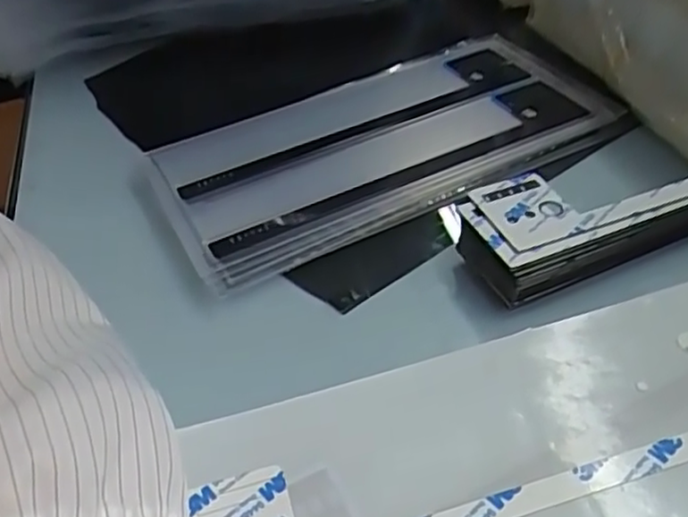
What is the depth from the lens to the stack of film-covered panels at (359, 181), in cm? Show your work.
Edges: (175, 233), (589, 89)
Physical size across the view ~ 24.1 cm
Size in pixels = sqrt((589 - 175)**2 + (233 - 89)**2) = 438 px
Focal length ~ 680 px
Distance = focal length * physical size / size in pixels = 680 * 24.1 / 438 = 37.4 cm
